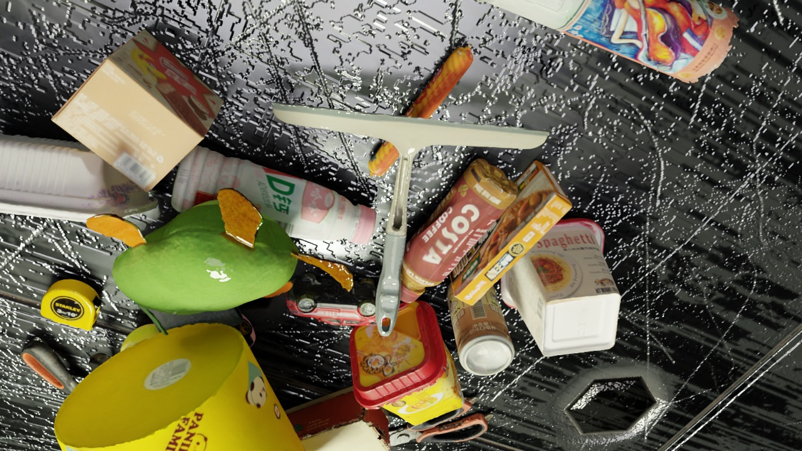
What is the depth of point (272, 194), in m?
0.546
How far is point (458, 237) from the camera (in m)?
0.588
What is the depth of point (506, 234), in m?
0.594
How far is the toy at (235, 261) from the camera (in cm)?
52.7
